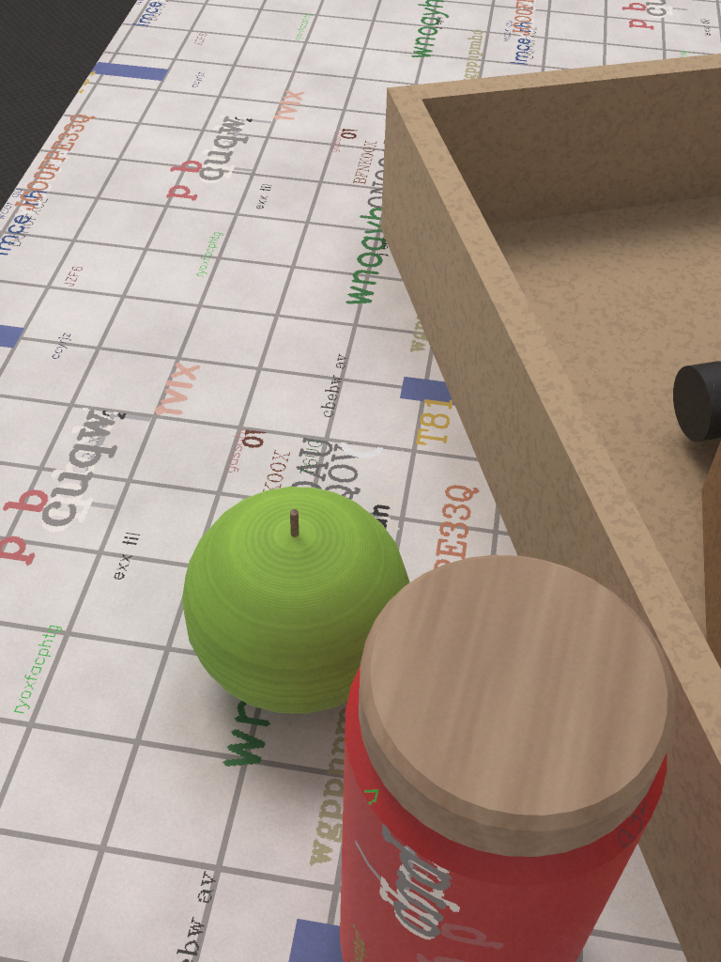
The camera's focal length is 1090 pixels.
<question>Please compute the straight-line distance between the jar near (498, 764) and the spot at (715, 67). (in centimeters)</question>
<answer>approx 41.7 cm</answer>
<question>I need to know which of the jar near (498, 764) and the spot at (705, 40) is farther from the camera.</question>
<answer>The more distant is the spot at (705, 40).</answer>
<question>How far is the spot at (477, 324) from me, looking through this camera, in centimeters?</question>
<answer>Roughly 41.2 cm from the viewpoint.</answer>
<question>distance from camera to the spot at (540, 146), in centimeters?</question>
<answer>The camera is 51.4 cm from the spot at (540, 146).</answer>
